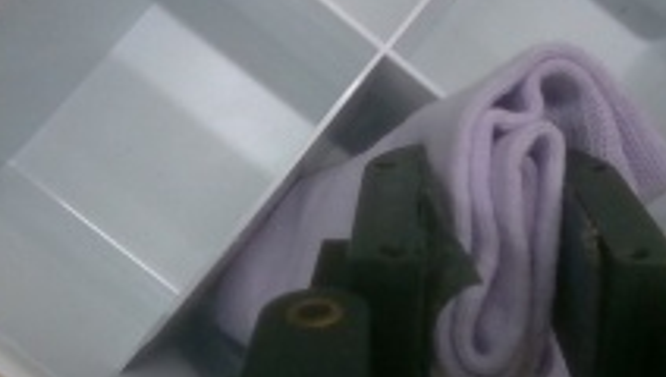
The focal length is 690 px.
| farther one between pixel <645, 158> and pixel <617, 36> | Pixel <617, 36>. |
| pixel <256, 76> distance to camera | 18.7 cm. |
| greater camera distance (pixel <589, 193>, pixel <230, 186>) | Pixel <230, 186>. |
